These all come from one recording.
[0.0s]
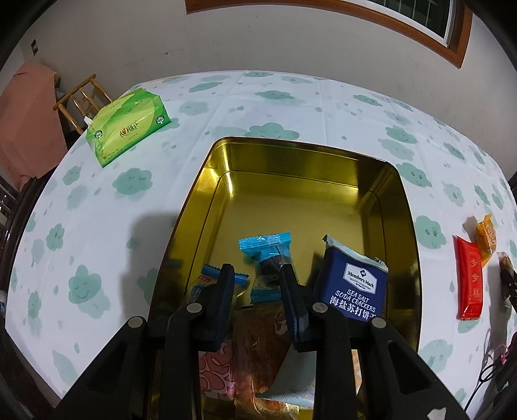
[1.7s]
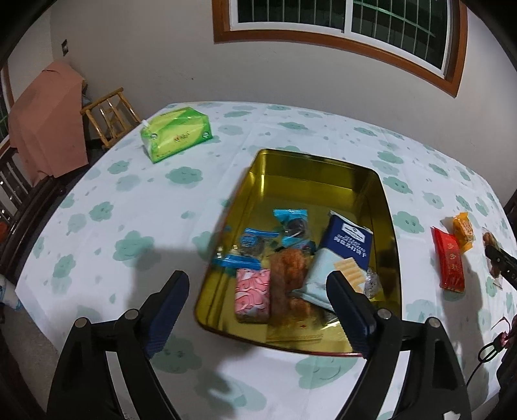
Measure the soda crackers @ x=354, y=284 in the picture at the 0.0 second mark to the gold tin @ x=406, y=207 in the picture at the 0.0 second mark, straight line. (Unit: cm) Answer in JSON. {"value_cm": 8.2}
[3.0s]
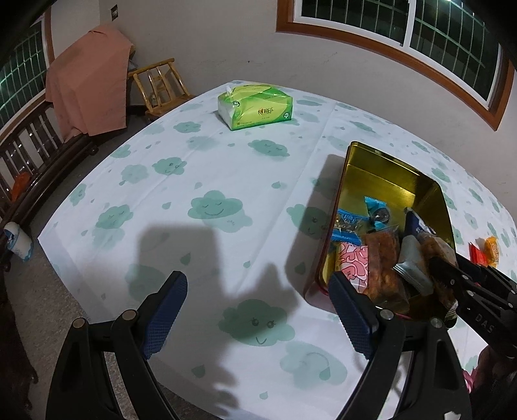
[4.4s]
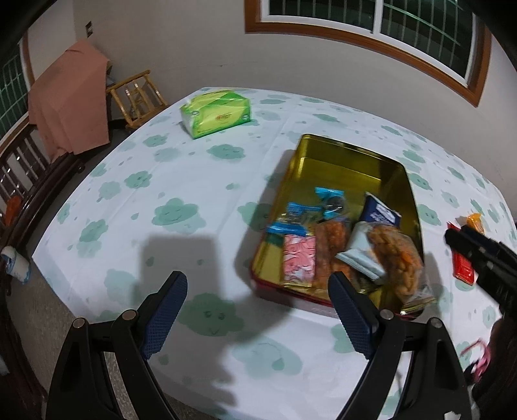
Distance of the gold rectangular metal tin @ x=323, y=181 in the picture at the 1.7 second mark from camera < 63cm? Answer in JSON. {"value": true}
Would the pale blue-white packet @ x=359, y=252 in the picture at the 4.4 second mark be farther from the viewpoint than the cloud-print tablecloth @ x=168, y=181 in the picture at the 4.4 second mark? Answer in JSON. {"value": false}
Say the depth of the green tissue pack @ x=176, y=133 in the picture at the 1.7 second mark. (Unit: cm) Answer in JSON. {"value_cm": 33.3}
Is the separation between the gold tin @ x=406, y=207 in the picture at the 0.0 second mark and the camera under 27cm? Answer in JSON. {"value": true}
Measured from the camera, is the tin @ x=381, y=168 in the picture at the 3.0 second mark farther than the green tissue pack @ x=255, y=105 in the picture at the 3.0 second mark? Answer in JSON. {"value": false}
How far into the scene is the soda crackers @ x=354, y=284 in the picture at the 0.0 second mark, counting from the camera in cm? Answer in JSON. {"value_cm": 11.7}
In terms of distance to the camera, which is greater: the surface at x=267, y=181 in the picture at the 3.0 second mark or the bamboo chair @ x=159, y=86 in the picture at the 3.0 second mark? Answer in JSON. {"value": "bamboo chair @ x=159, y=86 in the picture at the 3.0 second mark"}
